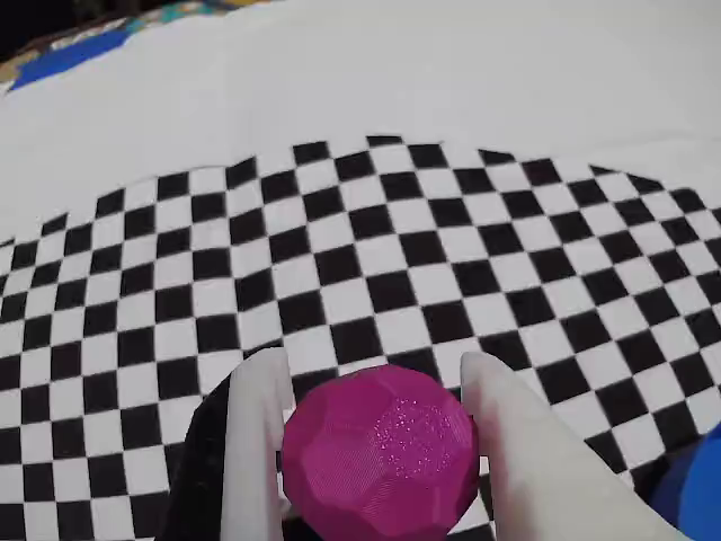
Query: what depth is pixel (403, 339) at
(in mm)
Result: 259 mm
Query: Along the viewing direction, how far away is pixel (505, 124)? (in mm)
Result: 349 mm
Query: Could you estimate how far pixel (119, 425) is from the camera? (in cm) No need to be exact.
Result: 23 cm
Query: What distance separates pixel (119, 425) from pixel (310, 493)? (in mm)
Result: 177 mm
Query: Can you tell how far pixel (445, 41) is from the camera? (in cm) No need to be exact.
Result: 40 cm
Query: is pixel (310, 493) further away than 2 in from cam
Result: yes
